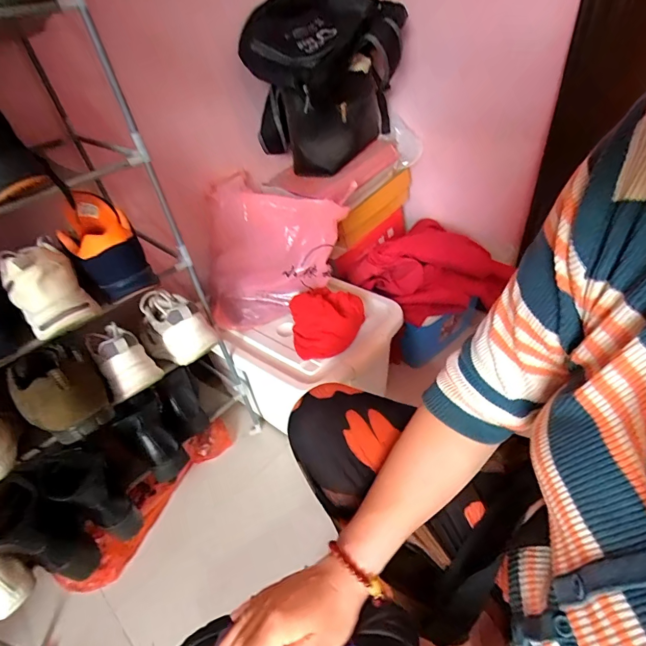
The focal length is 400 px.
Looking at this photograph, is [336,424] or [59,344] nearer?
[336,424]

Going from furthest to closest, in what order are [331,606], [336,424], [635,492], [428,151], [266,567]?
[428,151]
[266,567]
[336,424]
[331,606]
[635,492]

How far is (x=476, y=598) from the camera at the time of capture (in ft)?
1.28

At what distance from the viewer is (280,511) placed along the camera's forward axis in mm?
866

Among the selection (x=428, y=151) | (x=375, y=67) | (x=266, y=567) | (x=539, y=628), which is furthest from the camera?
(x=428, y=151)

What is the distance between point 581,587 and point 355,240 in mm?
981

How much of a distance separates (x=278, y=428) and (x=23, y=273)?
0.68 meters

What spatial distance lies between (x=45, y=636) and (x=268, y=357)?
63.0cm

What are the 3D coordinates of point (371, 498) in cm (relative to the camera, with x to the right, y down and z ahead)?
(4.8, 17.6, 40.0)

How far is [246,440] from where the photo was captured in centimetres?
101.0

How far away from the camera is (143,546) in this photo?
808mm

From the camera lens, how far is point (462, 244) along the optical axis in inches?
40.13

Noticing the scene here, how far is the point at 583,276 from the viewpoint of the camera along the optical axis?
9.44 inches

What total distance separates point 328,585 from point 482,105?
1.52 metres

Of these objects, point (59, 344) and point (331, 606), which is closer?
point (331, 606)

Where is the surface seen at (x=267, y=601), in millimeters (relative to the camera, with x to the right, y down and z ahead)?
(-52, 262, 374)

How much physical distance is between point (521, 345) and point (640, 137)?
0.502ft

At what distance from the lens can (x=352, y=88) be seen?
922mm

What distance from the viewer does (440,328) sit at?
3.677 ft

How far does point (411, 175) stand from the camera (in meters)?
1.22

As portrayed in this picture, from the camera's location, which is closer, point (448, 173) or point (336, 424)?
point (336, 424)

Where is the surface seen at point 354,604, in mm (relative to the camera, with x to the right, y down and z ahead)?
(28, 255, 361)

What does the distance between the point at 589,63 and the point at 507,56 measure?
2.222ft
